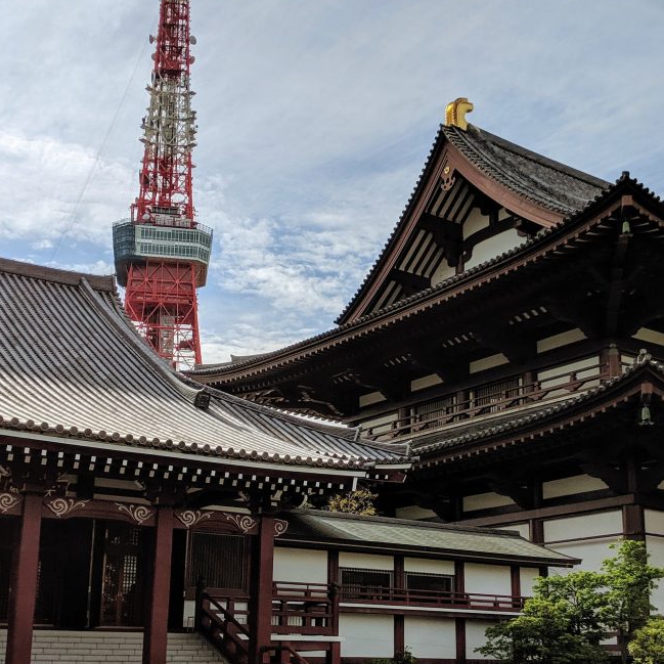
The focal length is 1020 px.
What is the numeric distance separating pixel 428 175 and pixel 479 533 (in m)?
12.0

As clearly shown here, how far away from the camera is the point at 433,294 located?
91.4 feet

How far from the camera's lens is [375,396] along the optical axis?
112ft

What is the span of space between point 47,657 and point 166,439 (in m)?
4.74

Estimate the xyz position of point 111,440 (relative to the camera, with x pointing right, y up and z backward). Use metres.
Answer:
(-3.61, -1.78, -16.73)

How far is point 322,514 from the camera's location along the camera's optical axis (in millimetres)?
23630

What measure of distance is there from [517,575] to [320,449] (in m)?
7.03

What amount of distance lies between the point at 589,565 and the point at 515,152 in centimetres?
1577

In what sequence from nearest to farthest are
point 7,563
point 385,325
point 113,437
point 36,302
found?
point 113,437
point 7,563
point 36,302
point 385,325

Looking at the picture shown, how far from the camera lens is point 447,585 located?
2324 cm

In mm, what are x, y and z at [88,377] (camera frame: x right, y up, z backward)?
(-4965, -931, -21004)

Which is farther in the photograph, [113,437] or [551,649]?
[551,649]

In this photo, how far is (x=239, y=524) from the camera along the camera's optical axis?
19.0 m

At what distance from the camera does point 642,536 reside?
22.9 metres

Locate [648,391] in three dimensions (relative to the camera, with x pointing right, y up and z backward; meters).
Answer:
(6.58, -1.23, -20.93)

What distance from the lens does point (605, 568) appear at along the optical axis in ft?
68.4

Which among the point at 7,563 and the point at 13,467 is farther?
the point at 7,563

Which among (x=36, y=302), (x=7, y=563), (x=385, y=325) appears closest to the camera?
(x=7, y=563)

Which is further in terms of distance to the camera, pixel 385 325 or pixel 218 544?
pixel 385 325

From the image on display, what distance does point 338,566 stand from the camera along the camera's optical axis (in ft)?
72.7

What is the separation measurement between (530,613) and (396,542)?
333cm

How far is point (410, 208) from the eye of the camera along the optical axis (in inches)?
1271

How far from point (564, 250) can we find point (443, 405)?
8.14 m
